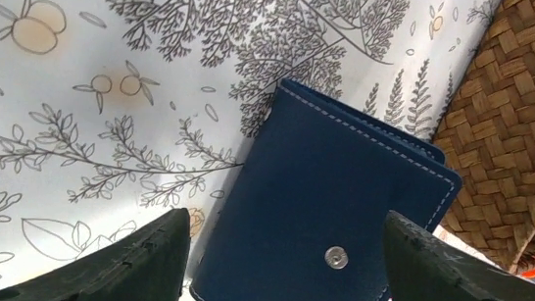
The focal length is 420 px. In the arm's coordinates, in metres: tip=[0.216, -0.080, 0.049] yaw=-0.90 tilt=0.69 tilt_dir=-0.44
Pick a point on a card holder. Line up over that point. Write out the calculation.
Card holder: at (291, 281)
Going straight down, the gripper lands at: (226, 166)
Gap right in the picture ≈ 0.005 m
Gap up in the picture ≈ -0.039 m
Picture right, in the arm's axes = (cos(yaw), sin(yaw)) = (cos(-0.90), sin(-0.90)) = (0.622, -0.783)
Picture up, in the arm's axes = (-sin(yaw), cos(yaw)) = (0.783, 0.622)
Move = gap right × picture right + gap up × picture up = 0.005 × (0.622, -0.783) + (-0.039) × (0.783, 0.622) = (-0.027, -0.028) m
New position = tip + move = (0.216, -0.080) + (-0.027, -0.028) = (0.189, -0.108) m
Distance to move = √((-0.027)² + (-0.028)²) = 0.039 m
Lined up before the move (within 0.02 m)? 0.039 ≥ 0.02, so no
